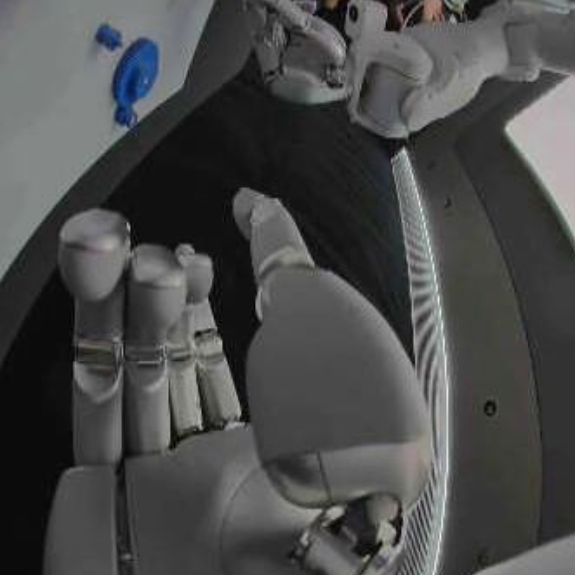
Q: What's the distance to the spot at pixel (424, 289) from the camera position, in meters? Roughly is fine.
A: approximately 1.94 meters
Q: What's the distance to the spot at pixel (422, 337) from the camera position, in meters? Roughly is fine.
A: approximately 1.75 meters
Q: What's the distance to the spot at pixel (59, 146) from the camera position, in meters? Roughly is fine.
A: approximately 0.12 meters
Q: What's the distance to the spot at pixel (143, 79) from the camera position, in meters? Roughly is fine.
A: approximately 0.16 meters
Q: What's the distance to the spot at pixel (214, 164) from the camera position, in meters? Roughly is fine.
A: approximately 0.94 meters
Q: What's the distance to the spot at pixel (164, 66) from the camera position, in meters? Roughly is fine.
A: approximately 0.21 meters
